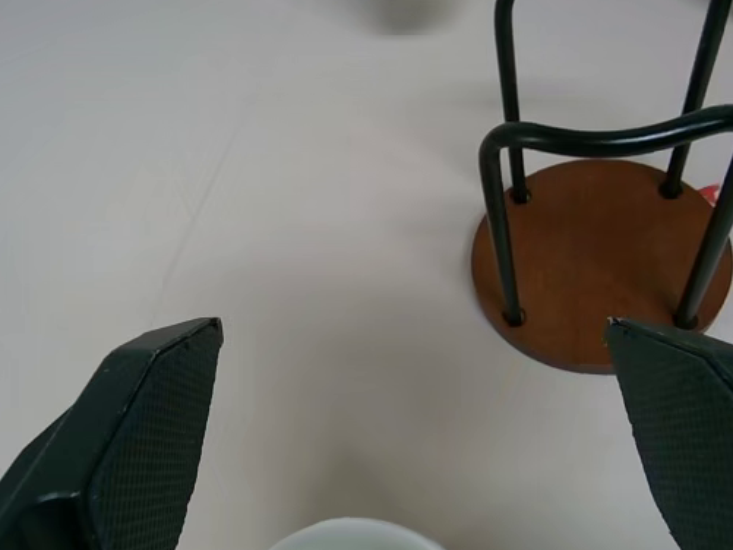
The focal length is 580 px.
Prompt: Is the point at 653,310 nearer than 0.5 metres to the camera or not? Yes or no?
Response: Yes

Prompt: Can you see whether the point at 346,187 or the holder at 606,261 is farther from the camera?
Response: The point at 346,187

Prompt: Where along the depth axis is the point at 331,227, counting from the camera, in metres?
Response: 0.313 metres

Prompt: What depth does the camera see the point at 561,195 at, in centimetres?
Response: 27.5 centimetres

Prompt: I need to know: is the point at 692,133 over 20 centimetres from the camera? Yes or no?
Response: No

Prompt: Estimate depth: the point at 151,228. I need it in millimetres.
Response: 356 millimetres

